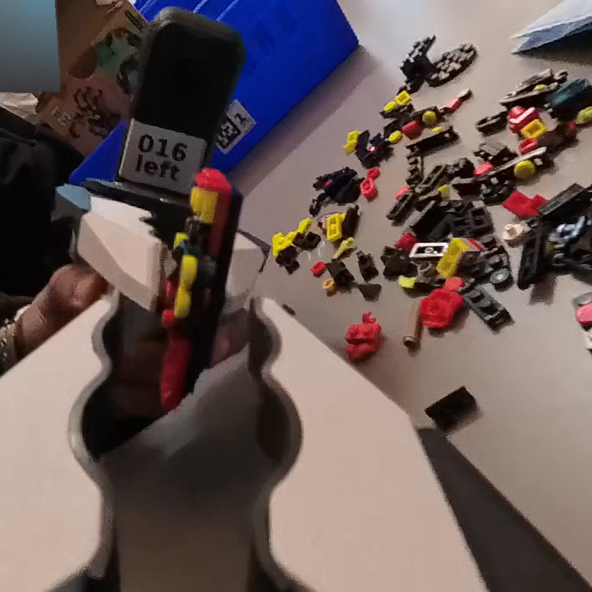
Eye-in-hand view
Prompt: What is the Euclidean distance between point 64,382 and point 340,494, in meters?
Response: 0.048 m

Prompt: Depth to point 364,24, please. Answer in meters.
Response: 0.613 m

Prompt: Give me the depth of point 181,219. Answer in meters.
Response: 0.268 m

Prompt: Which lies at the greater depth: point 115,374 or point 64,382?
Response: point 115,374

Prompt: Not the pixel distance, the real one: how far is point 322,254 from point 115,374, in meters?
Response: 0.150 m

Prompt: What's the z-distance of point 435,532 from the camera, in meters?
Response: 0.077 m

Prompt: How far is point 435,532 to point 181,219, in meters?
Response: 0.213 m

